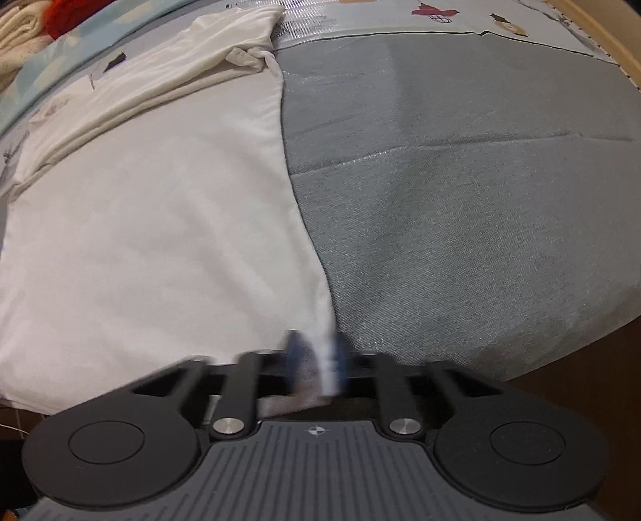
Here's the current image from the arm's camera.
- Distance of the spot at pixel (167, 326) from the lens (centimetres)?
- 18.4 centimetres.
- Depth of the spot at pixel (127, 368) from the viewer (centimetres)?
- 17.5 centimetres.
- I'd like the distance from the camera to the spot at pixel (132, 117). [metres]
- 0.274 metres.
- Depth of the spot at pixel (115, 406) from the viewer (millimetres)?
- 55 millimetres.
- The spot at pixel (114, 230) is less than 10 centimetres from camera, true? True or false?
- False.
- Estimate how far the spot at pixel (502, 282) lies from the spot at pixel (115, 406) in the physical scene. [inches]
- 8.0 inches.
